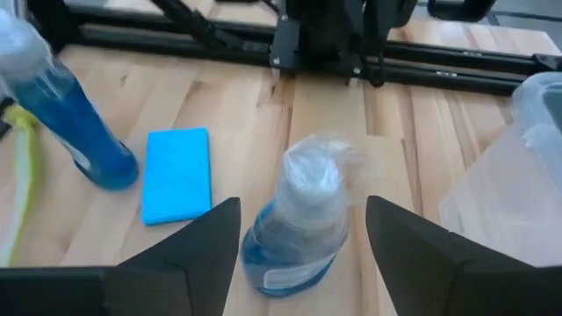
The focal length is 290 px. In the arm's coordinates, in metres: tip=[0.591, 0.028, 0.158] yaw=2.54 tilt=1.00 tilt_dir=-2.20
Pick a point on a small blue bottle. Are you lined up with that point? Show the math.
Small blue bottle: at (298, 230)
Where the gripper would land, going straight down: (300, 232)
Error right in the image ≈ -0.001 m
Error up in the image ≈ 0.002 m
Image right, in the arm's axes = (cos(yaw), sin(yaw)) = (cos(2.54), sin(2.54)) = (-0.824, 0.566)
Image up, in the arm's axes = (-sin(yaw), cos(yaw)) = (-0.566, -0.824)
Move = error right · image right + error up · image up = -0.001 · (-0.824, 0.566) + 0.002 · (-0.566, -0.824) = (0.000, -0.002) m
New position = tip + move = (0.591, 0.028) + (0.000, -0.002) = (0.591, 0.026) m
Distance to move = √(0.000² + (-0.002)²) = 0.002 m
Lined up (within 0.02 m)? 0.002 < 0.02, so yes
